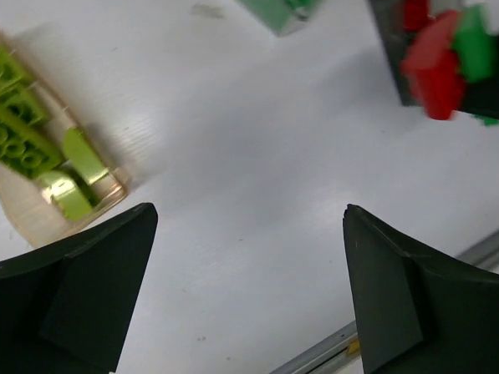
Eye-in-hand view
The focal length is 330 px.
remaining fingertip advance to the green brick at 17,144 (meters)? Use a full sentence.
Ignoring sideways offset, the green brick at 17,144 is ahead of the fingertips along the approach axis by 0.100 meters.
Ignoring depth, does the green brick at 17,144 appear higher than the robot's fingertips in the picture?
Yes.
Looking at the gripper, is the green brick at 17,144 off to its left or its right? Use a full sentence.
With respect to the fingers, the green brick at 17,144 is located on the left.
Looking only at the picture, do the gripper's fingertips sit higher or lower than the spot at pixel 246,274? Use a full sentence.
The gripper's fingertips are higher in the picture.
